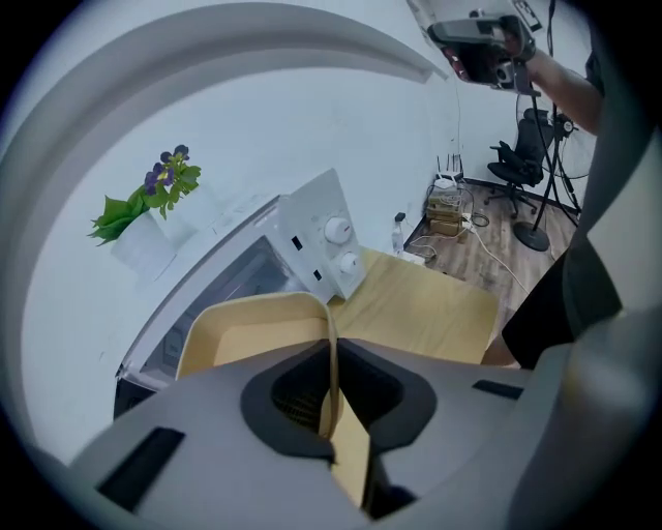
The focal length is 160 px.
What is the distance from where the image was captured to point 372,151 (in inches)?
27.17

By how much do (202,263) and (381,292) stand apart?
0.321 metres

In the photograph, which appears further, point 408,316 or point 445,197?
point 445,197

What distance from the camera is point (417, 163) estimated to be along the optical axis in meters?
1.049

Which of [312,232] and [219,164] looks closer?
[312,232]

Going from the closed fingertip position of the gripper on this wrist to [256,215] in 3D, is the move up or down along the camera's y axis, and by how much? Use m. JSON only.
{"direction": "up", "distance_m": 0.113}

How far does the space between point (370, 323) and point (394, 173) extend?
3.153ft

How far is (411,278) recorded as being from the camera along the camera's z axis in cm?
32.6

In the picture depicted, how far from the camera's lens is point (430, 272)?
317 mm

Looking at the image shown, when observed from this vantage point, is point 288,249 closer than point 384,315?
Yes

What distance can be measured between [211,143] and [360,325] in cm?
57.9

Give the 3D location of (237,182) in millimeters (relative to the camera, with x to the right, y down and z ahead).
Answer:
(-269, -234, 376)

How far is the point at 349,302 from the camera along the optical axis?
1.119 ft

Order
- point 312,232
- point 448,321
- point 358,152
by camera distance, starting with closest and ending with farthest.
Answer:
point 312,232, point 448,321, point 358,152

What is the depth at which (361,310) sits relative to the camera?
0.320 meters

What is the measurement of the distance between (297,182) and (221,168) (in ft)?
1.072

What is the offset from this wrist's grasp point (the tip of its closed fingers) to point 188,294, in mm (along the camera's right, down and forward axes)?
(-177, -18, 35)

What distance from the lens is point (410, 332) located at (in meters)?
0.256

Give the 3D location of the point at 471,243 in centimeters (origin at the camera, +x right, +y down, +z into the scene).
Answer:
(127.9, -19.2, 114.9)

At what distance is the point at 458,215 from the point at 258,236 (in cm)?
164.9

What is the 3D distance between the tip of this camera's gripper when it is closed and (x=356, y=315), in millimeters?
218

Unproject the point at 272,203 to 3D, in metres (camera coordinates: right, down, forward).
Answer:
(-0.075, -0.077, 0.183)

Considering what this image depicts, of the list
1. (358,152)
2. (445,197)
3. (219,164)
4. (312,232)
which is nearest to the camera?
(312,232)

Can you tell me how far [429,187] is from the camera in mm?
1366

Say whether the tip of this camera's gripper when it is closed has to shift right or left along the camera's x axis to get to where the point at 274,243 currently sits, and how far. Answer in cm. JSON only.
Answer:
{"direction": "left", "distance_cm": 8.8}

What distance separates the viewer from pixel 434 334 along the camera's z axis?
236 millimetres

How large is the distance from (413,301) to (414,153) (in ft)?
4.103
